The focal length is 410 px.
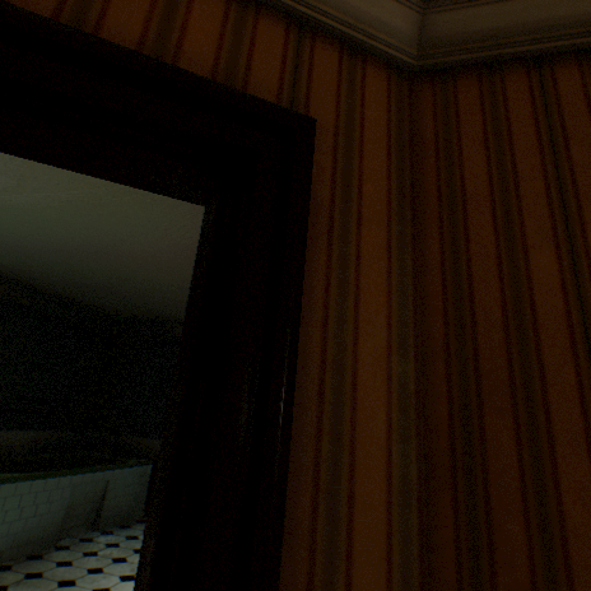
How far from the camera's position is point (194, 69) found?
3.62 ft

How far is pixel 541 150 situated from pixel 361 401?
0.99 meters

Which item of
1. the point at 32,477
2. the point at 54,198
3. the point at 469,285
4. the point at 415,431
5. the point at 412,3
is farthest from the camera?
the point at 32,477

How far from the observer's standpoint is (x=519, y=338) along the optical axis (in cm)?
115

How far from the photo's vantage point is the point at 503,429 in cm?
110

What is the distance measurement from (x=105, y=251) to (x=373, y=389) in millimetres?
4050

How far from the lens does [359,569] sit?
99 centimetres

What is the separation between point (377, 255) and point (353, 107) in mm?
527

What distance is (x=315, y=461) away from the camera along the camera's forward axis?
1005 mm

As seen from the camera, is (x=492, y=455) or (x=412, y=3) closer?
(x=492, y=455)

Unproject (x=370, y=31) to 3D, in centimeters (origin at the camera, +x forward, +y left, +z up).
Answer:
(139, -27, 96)

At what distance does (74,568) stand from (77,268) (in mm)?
3310

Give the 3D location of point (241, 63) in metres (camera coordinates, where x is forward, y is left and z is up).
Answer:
(1.18, 0.16, 0.71)

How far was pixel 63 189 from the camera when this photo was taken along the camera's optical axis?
3.10m

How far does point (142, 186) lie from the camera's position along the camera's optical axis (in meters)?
1.09

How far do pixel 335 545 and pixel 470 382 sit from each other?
0.53 m

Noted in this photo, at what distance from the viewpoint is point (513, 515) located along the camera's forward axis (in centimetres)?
105

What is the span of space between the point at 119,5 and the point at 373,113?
84 centimetres

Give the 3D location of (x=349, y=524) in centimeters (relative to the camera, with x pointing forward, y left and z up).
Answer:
(101, -13, -53)

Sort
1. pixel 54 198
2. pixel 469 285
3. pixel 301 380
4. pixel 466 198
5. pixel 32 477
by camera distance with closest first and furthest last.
pixel 301 380 → pixel 469 285 → pixel 466 198 → pixel 54 198 → pixel 32 477

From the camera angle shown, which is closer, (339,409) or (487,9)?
(339,409)

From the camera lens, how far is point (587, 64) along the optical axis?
52.2 inches

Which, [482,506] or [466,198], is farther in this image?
[466,198]
